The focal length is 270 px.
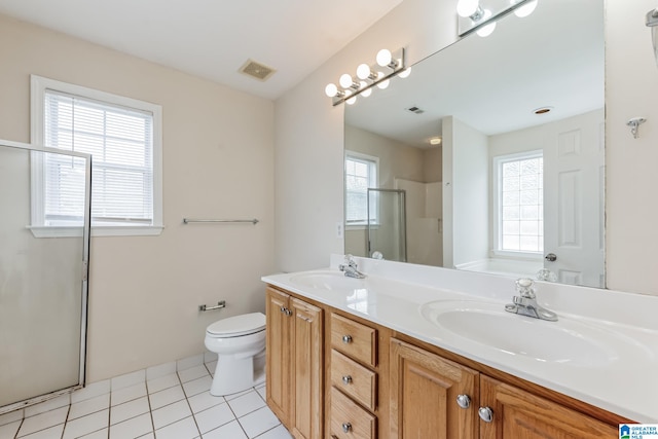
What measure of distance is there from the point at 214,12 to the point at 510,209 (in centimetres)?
191

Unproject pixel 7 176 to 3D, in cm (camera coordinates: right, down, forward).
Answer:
(-192, -26, 163)

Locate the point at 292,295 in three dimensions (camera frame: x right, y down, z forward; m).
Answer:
(-0.19, 0.39, 1.41)

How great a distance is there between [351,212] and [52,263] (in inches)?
78.1

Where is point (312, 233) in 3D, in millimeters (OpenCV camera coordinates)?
(-137, 117, 2205)

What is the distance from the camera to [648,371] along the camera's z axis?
0.60m

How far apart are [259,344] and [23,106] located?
2136 millimetres

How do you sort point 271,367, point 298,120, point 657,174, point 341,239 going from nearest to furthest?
point 657,174 < point 271,367 < point 341,239 < point 298,120

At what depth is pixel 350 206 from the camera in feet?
6.15

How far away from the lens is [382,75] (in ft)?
5.34

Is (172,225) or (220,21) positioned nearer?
(220,21)

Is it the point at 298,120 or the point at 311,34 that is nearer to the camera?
the point at 311,34

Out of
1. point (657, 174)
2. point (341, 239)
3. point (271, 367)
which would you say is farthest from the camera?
point (341, 239)

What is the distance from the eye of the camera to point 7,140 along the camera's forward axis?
1628mm

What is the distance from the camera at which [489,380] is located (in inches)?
26.4

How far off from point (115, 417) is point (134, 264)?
0.96 m

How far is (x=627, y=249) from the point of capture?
870mm

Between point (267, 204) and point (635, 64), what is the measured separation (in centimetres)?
243

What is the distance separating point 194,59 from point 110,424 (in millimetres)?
2472

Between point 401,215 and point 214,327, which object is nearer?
point 401,215

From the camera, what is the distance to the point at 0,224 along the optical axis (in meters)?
1.63

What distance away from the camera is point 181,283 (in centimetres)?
220

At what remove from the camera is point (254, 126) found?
8.52 feet
